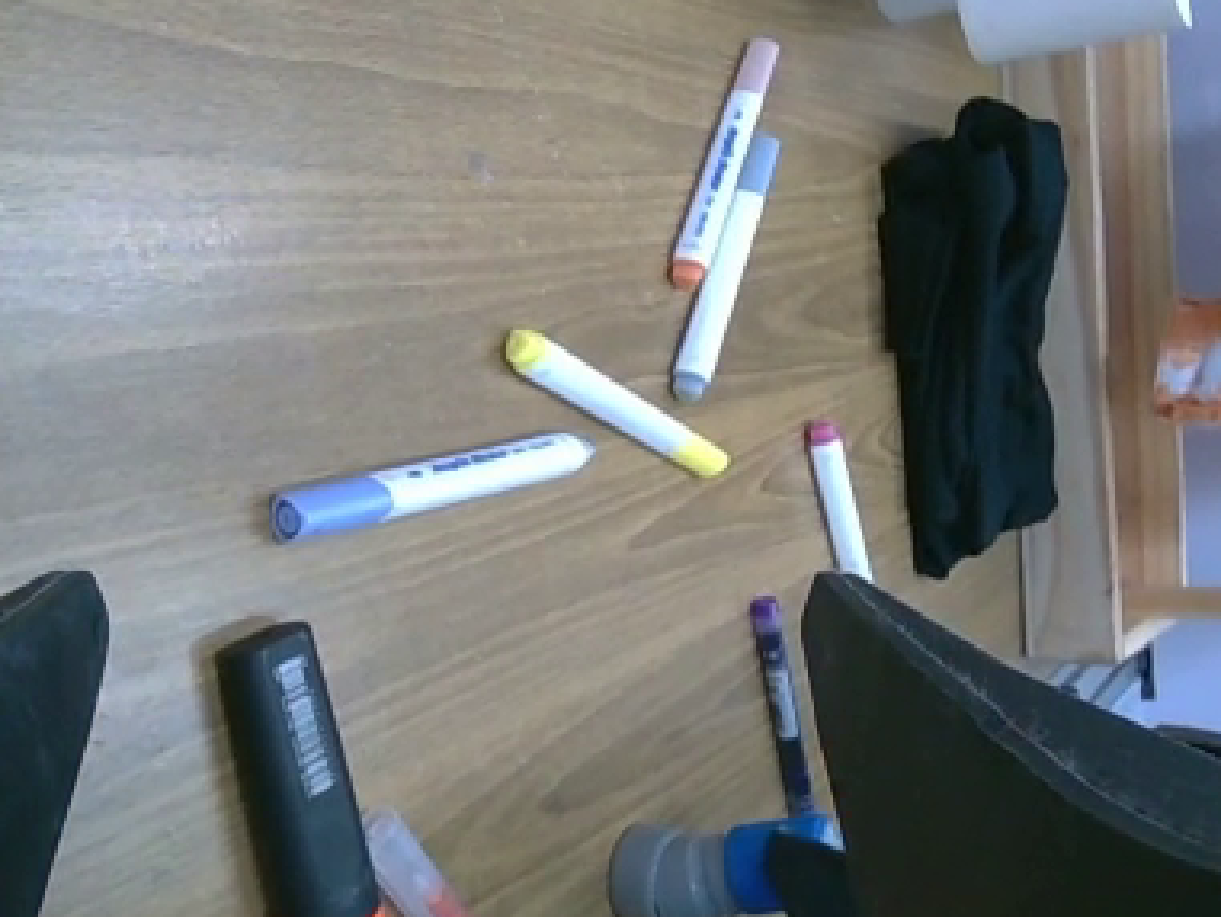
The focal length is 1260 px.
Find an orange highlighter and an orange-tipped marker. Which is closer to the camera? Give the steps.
Orange highlighter: pixel (318, 880), depth ≈ 28.9 cm
Orange-tipped marker: pixel (761, 56), depth ≈ 49.4 cm
Compare the depths: 28.9 < 49.4
Answer: orange highlighter
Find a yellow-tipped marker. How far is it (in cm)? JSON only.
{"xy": [539, 360], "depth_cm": 37.2}
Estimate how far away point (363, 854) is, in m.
0.302
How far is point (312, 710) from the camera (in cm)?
29.2
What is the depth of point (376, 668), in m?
0.328
